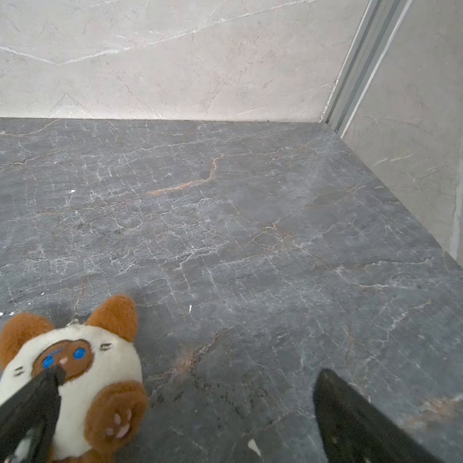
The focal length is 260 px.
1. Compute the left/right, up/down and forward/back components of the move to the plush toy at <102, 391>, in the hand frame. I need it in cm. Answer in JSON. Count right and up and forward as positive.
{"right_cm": -4.6, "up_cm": -3.3, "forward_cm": 1.7}
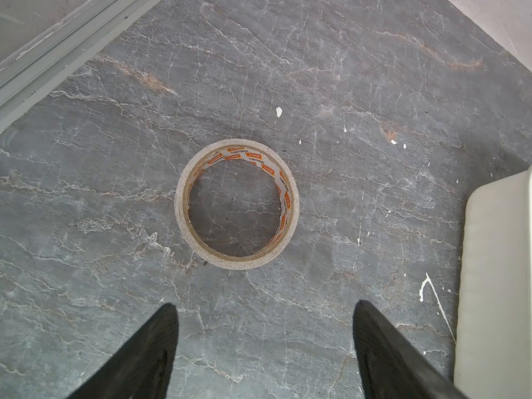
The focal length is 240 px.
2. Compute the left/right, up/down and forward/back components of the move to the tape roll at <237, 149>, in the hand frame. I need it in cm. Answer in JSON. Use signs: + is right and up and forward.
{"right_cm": -2.3, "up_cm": 2.5, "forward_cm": 12.3}
